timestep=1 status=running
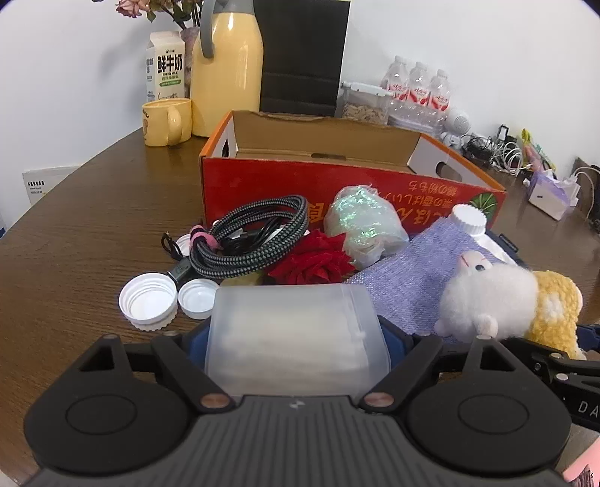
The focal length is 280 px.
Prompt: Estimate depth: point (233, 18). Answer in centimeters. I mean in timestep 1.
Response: 35.6 cm

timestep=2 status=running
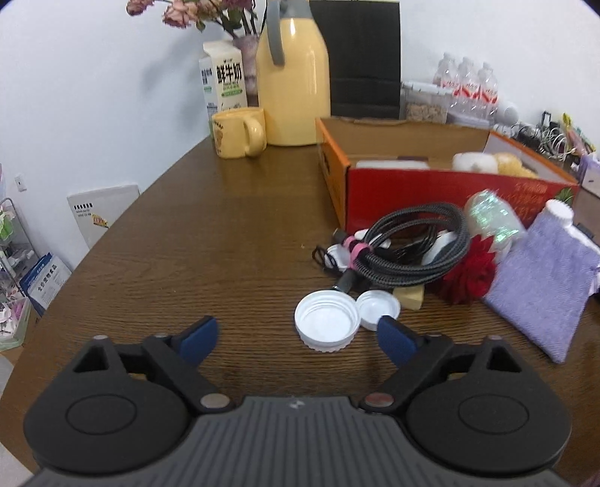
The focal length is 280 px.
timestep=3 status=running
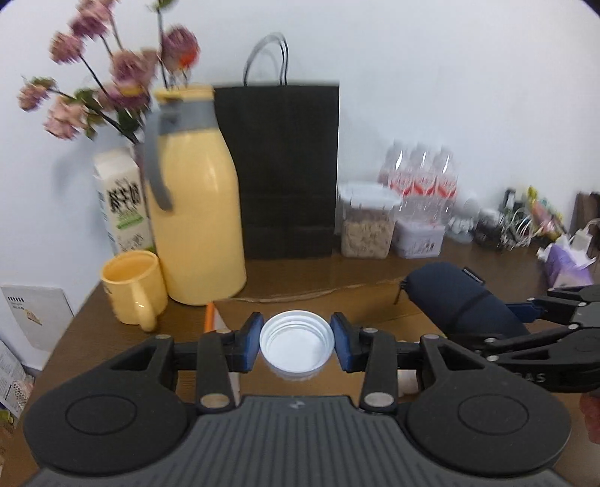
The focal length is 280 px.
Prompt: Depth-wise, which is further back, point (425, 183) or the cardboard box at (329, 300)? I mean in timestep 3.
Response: point (425, 183)

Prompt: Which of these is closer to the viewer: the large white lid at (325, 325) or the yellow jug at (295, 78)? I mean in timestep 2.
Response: the large white lid

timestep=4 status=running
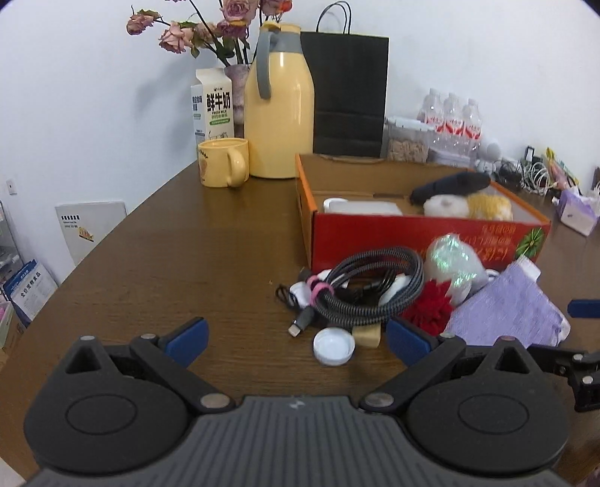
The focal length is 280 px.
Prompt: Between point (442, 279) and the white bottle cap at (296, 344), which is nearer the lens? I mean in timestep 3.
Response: the white bottle cap at (296, 344)

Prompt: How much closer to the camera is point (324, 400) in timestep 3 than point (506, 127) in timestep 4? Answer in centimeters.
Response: 57.5 cm

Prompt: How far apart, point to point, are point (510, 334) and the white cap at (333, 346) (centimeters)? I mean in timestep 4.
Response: 16.4 cm

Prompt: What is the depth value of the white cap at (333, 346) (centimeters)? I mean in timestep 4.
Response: 19.2 cm

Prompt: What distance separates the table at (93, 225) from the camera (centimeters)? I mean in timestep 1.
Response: 23.9 cm

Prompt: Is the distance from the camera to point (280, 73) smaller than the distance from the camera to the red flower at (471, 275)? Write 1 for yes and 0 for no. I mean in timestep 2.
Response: 0

